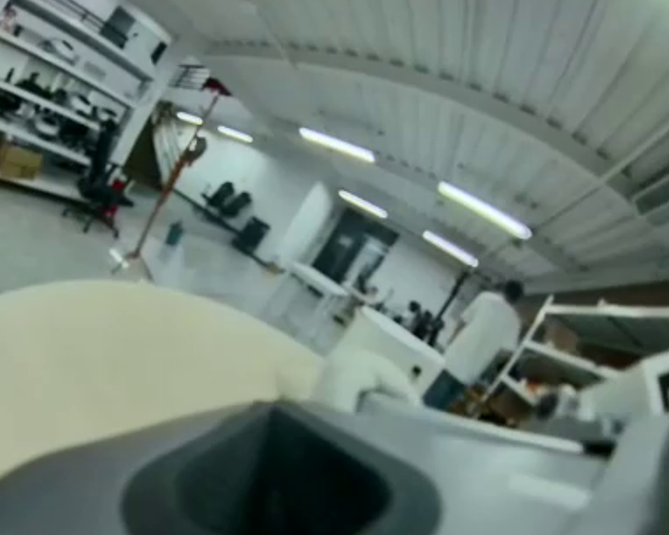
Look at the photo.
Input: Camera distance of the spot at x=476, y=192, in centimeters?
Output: 345.5 centimeters
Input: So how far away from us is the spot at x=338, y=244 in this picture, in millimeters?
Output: 5157 millimeters
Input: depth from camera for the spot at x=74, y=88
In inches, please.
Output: 62.1 inches
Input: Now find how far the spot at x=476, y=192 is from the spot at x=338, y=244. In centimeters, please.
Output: 258.9 centimeters
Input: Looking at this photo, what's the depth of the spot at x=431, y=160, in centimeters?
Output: 338.3 centimeters
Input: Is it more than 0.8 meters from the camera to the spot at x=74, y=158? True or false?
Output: true
